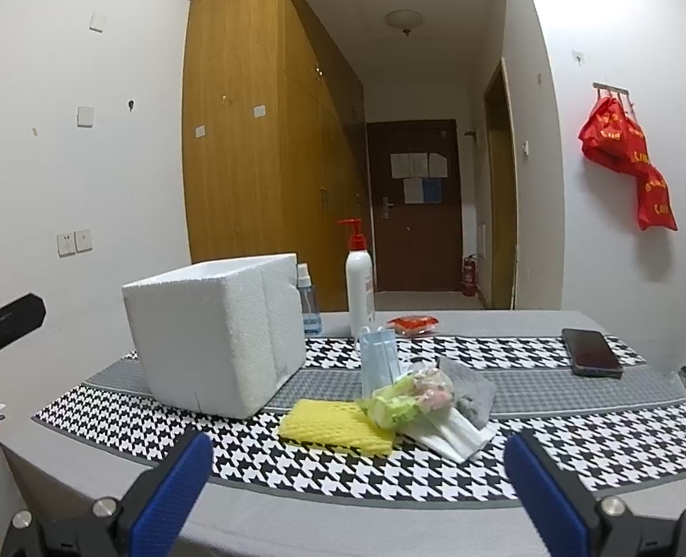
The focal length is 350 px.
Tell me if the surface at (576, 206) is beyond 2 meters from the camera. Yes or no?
no

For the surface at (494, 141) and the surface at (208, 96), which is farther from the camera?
the surface at (494, 141)

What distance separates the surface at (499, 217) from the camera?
approximately 2.73 meters

